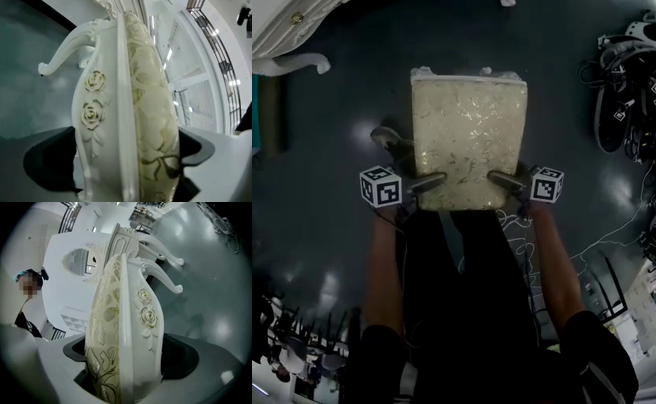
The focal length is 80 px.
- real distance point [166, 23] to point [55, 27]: 4.35m
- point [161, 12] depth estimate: 2.42m
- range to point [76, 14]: 0.47m
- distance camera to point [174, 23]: 2.14m
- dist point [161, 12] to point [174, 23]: 1.16m
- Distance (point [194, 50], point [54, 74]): 3.33m
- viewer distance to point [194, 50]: 1.90m
